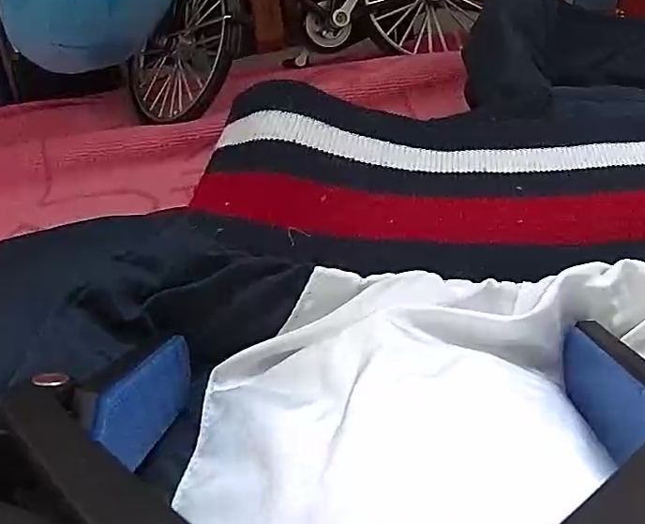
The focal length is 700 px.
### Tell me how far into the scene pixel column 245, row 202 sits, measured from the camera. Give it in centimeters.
16.4

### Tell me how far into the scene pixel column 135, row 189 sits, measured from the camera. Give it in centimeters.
22.1

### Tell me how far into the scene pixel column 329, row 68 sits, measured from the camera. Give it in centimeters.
25.6

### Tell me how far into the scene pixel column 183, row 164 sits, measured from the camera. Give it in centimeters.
22.7

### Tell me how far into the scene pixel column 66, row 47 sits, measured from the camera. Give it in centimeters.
21.7

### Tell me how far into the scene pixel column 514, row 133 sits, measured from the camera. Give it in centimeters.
17.2

